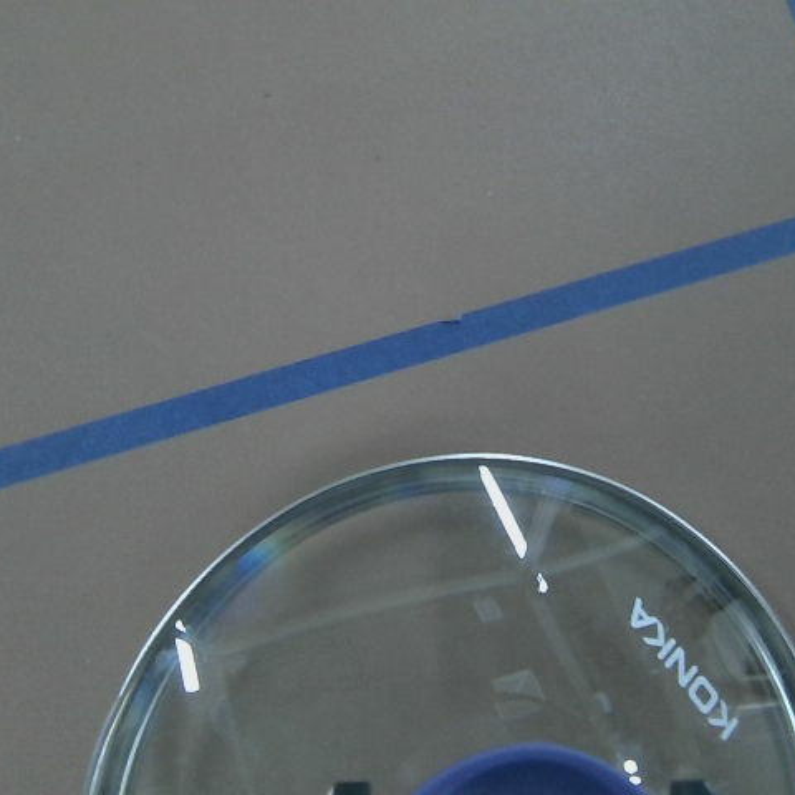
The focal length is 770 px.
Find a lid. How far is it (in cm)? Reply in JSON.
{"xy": [481, 630], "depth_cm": 19.7}
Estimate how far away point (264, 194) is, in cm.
21.5
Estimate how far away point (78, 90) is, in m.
0.22
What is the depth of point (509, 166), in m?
0.22
